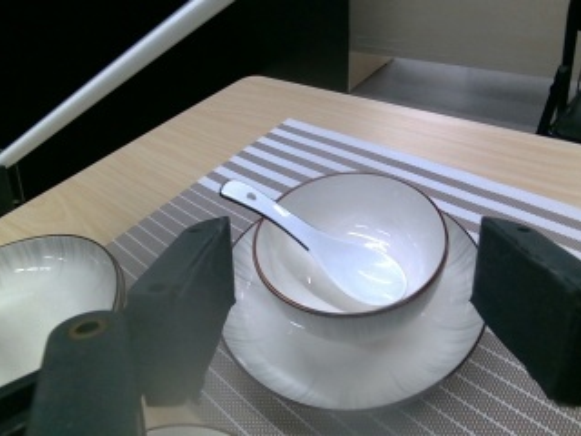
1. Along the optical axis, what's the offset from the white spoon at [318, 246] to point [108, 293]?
Seen from the camera, point [108, 293] lies further off than the white spoon at [318, 246] by about 0.044 metres.
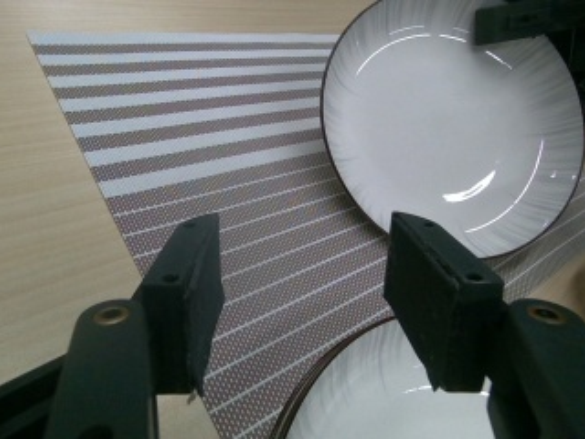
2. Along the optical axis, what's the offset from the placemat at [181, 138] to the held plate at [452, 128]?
Seen from the camera, the held plate at [452, 128] lies further off than the placemat at [181, 138] by about 0.042 metres.
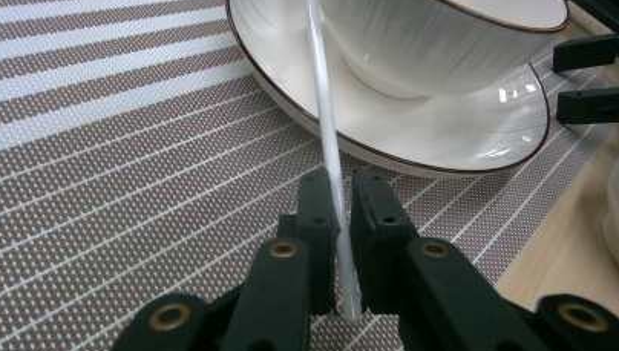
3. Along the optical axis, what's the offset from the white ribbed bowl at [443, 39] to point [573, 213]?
Seen from the camera, point [573, 213] lies further off than the white ribbed bowl at [443, 39] by about 0.067 metres.
